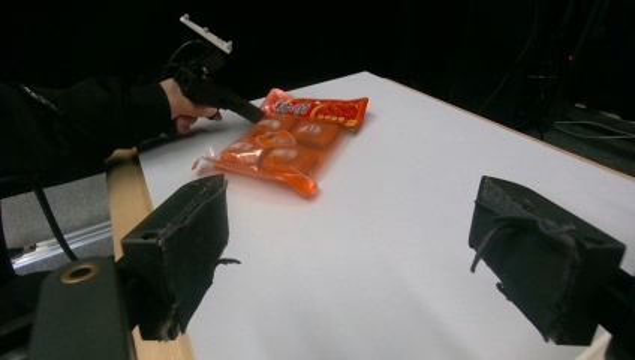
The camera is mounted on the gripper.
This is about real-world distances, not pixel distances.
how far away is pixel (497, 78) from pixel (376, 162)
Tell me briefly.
Just about 133.3 centimetres.
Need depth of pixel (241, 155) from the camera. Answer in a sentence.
Its depth is about 42.7 centimetres.
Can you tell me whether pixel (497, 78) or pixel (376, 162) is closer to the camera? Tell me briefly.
Pixel (376, 162), it seems.
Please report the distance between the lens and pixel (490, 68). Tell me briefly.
143.3 centimetres from the camera.
